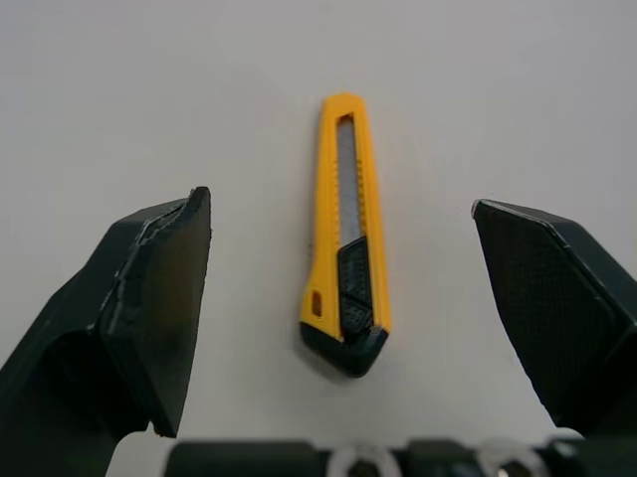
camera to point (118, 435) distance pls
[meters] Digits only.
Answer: 0.063
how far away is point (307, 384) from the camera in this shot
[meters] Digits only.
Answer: 0.125
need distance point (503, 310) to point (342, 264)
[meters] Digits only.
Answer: 0.067
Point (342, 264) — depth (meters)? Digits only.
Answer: 0.144
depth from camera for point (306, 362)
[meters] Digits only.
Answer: 0.129
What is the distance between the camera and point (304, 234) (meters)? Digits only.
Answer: 0.155
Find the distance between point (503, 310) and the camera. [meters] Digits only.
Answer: 0.085
